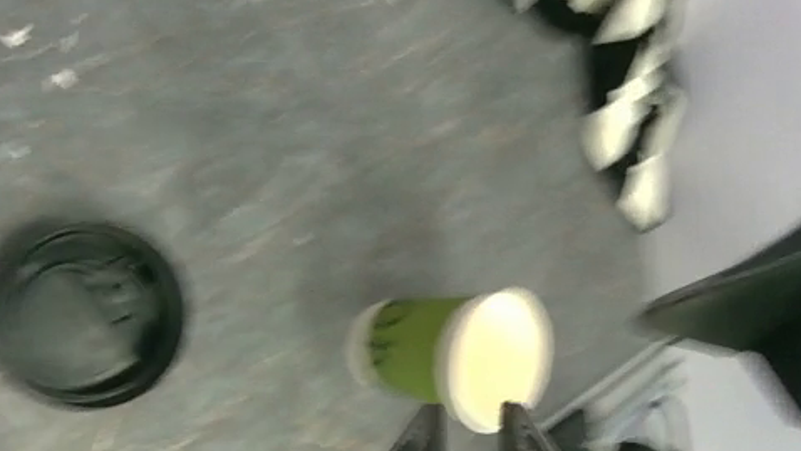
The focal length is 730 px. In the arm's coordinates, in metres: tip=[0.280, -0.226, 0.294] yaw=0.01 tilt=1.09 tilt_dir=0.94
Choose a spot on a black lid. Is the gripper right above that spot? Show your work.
Black lid: pixel (84, 305)
Going straight down, the gripper lands at: (7, 330)
Gap right in the image ≈ 0.035 m
Gap up in the image ≈ 0.010 m
Image right, in the arm's axes = (cos(yaw), sin(yaw)) = (cos(0.01), sin(0.01)) = (1.000, 0.010)
Image up, in the arm's axes = (-sin(yaw), cos(yaw)) = (-0.010, 1.000)
Move = gap right × image right + gap up × image up = 0.035 × (1.000, 0.010) + 0.010 × (-0.010, 1.000) = (0.035, 0.010) m
Goal = tip + move = (0.280, -0.226) + (0.035, 0.010) = (0.315, -0.216) m
Distance to move = √(0.035² + 0.010²) = 0.036 m
Lined up (within 0.02 m)? 0.036 ≥ 0.02, so no
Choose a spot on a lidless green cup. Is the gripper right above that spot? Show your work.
Lidless green cup: pixel (454, 351)
Going straight down, the gripper lands at: (7, 330)
Gap right in the image ≈ 0.202 m
Gap up in the image ≈ -0.022 m
Image right, in the arm's axes = (cos(yaw), sin(yaw)) = (cos(0.01), sin(0.01)) = (1.000, 0.010)
Image up, in the arm's axes = (-sin(yaw), cos(yaw)) = (-0.010, 1.000)
Move = gap right × image right + gap up × image up = 0.202 × (1.000, 0.010) + (-0.022) × (-0.010, 1.000) = (0.202, -0.020) m
Goal = tip + move = (0.280, -0.226) + (0.202, -0.020) = (0.482, -0.246) m
Distance to move = √(0.202² + (-0.020)²) = 0.203 m
Lined up (within 0.02 m)? 0.203 ≥ 0.02, so no
